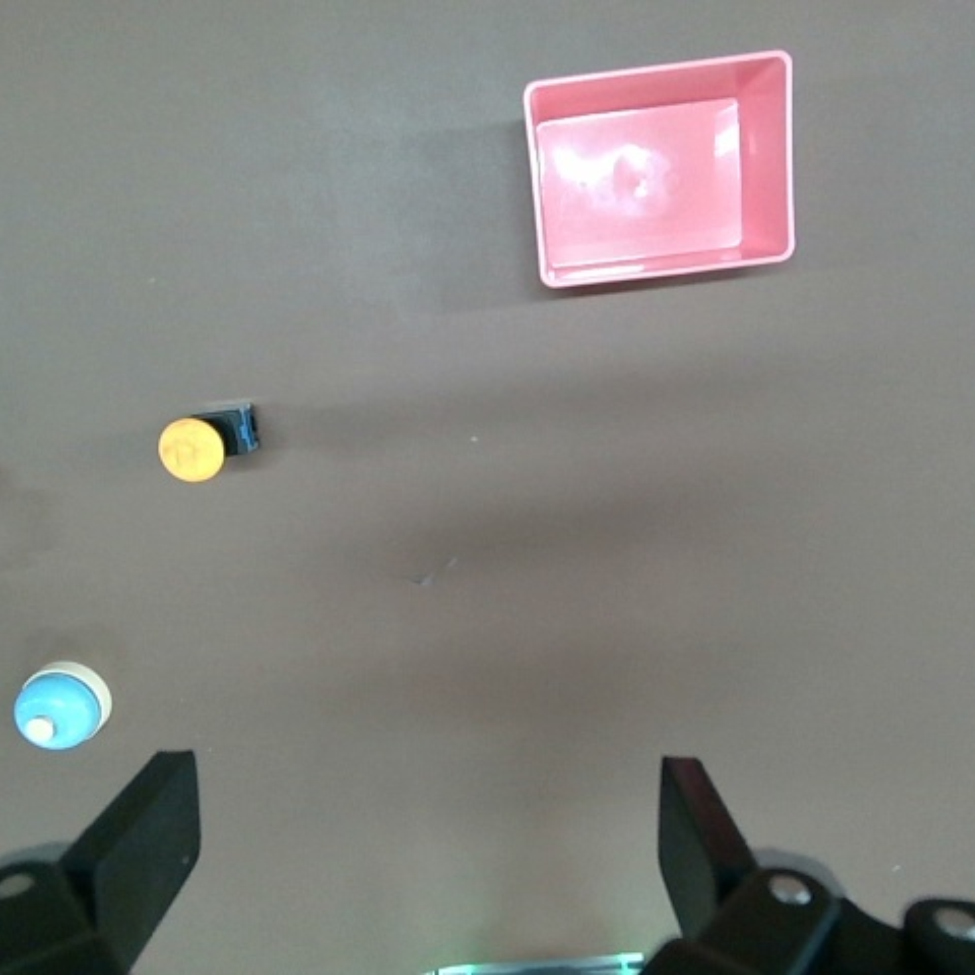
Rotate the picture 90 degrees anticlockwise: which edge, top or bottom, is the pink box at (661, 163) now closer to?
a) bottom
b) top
b
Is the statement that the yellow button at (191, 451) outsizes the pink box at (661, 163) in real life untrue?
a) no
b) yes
b
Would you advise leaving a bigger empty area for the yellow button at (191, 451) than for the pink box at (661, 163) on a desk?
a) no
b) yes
a
